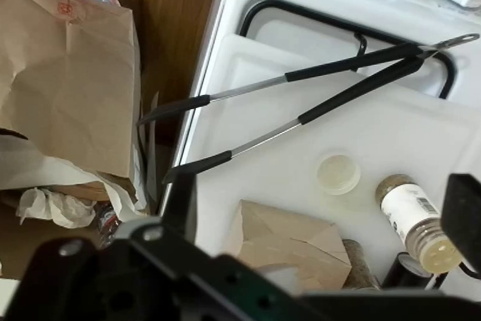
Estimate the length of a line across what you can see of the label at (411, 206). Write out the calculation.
Physical size ≈ 4.2 cm
Edge pixels: (390, 223), (427, 195)
Size in pixels = √((427 - 390)² + (223 - 195)²) = 46 px
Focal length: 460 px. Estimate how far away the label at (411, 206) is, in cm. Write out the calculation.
Distance from the camera = focal length × physical size / size in pixels = 460 × 4.2 / 46 = 42.0 cm
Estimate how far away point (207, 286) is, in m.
0.088
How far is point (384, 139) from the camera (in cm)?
46.0
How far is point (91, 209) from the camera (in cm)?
77.6
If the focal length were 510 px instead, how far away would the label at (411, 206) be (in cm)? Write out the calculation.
Distance from the camera = focal length × physical size / size in pixels = 510 × 4.2 / 46 = 46.6 cm
